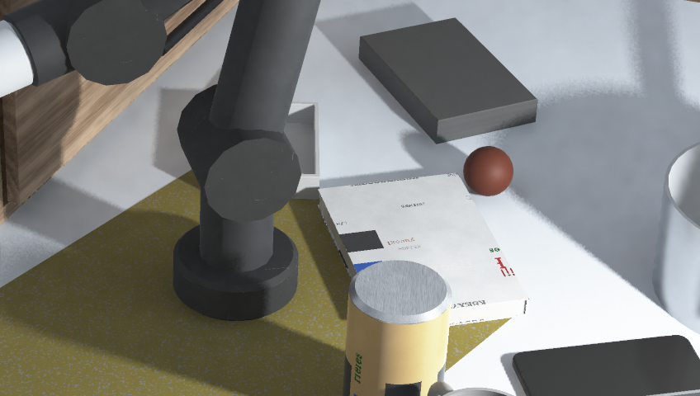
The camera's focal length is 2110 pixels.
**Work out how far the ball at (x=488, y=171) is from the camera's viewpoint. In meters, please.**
1.78

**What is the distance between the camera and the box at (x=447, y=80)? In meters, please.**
1.91

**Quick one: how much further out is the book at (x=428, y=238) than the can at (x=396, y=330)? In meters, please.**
0.24

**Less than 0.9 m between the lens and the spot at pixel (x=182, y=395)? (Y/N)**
N

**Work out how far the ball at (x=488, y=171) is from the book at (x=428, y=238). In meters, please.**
0.10

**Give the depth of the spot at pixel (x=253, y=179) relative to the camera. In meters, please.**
1.58

